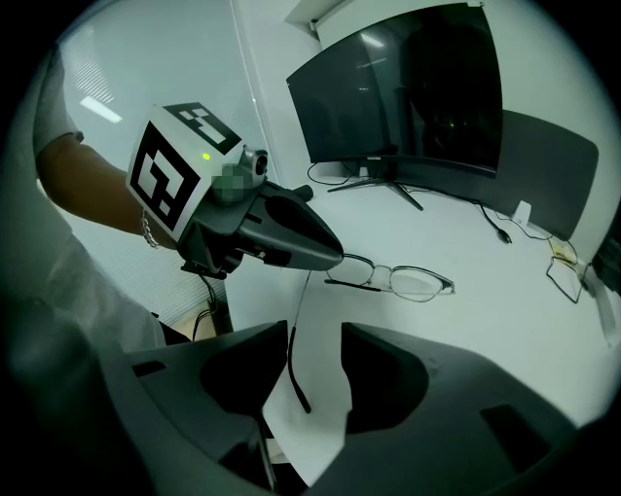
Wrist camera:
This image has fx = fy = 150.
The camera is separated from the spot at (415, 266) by 188mm.
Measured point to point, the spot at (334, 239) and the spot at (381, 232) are 163mm apart.
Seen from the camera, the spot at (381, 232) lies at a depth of 271mm.
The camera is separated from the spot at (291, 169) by 801mm.
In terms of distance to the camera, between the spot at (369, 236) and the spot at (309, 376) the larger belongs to the spot at (369, 236).
